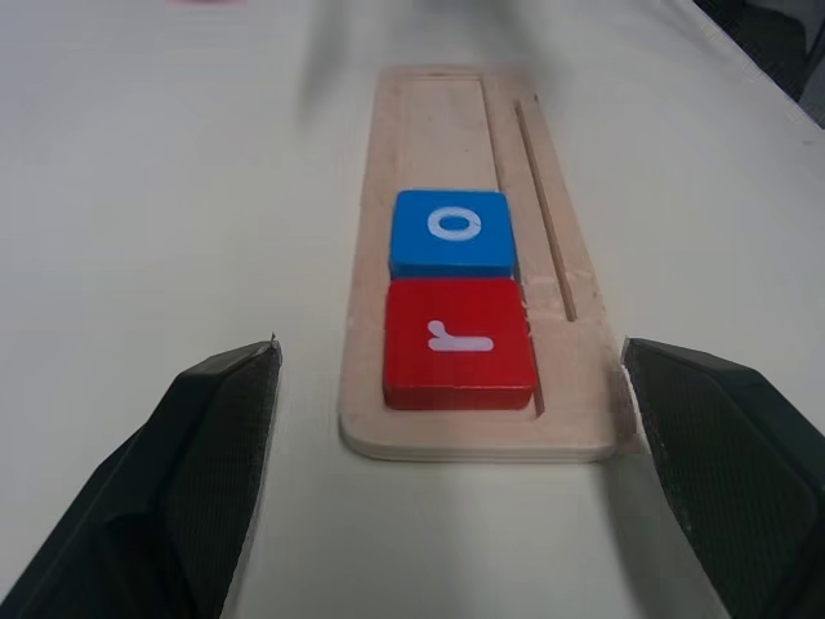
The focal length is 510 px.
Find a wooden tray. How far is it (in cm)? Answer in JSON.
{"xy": [454, 128], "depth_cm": 19.2}
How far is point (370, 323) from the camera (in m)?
0.127
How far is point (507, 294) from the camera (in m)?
0.121
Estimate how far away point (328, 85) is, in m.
0.219
